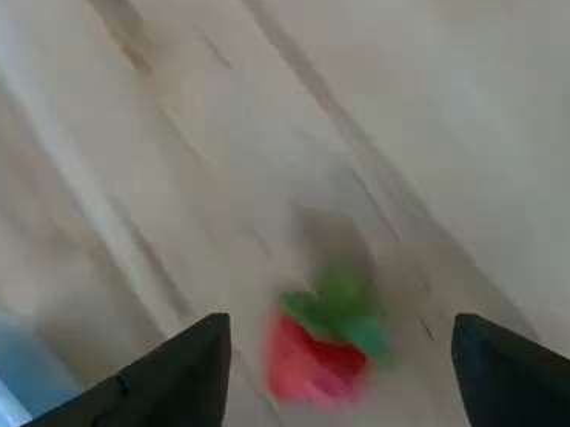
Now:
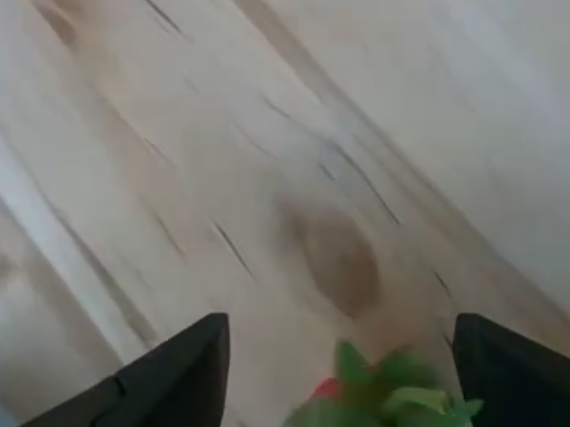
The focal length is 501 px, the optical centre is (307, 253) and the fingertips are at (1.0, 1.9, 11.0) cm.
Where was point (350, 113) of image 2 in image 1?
[363, 143]
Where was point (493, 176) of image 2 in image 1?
[472, 202]
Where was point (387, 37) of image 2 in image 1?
[396, 89]
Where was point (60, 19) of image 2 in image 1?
[136, 52]
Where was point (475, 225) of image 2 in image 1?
[454, 238]
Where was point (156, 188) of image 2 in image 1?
[197, 187]
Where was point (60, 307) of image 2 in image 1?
[110, 278]
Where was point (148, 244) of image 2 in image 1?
[187, 229]
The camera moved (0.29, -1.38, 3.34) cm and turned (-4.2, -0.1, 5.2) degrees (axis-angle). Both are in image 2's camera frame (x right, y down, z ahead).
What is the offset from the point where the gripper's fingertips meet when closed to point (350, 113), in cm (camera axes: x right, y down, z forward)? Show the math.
Match in image 1: (363, 143)
Lens distortion: small
Corrected for the turn = (363, 143) rotated by (4.2, 0.1, -5.2) degrees = (353, 99)
Disparity in y = 99 − 113 = -14 px
Pixels from centre = 99 − 253 = -154 px
Depth = (focal length × move down − pixels from centre × move ahead) ÷ disparity = (501 × (-1.38) − (-154) × 3.34) ÷ (-14) = (-691.38 − (-514.36)) ÷ (-14) = -177.02 ÷ (-14) = 12.6 cm
Right of the camera = (x − centre x) × depth ÷ focal length = (350 − 307) × 12.6 ÷ 501 = 1.1 cm
Down from the camera = (y − centre y) × depth ÷ focal length = (113 − 253) × 12.6 ÷ 501 = -3.5 cm
Offset = (right, down, depth) − fingertips = (1.1, -3.5, 12.6) − (1.0, 1.9, 11.0) = (0.1, -5.4, 1.6) cm
Between the fingers? no
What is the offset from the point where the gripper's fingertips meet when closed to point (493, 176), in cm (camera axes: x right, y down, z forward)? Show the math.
Match in image 1: (472, 202)
Lens distortion: small
Corrected for the turn = (472, 202) rotated by (4.2, 0.1, -5.2) degrees = (468, 150)
Disparity in y = 150 − 176 = -26 px
Pixels from centre = 150 − 253 = -103 px
Depth = (focal length × move down − pixels from centre × move ahead) ÷ disparity = (501 × (-1.38) − (-103) × 3.34) ÷ (-26) = (-691.38 − (-344.02)) ÷ (-26) = -347.36 ÷ (-26) = 13.4 cm
Right of the camera = (x − centre x) × depth ÷ focal length = (493 − 307) × 13.4 ÷ 501 = 5.0 cm
Down from the camera = (y − centre y) × depth ÷ focal length = (176 − 253) × 13.4 ÷ 501 = -2.1 cm
Offset = (right, down, depth) − fingertips = (5.0, -2.1, 13.4) − (1.0, 1.9, 11.0) = (4.0, -4.0, 2.4) cm
Between the fingers? no
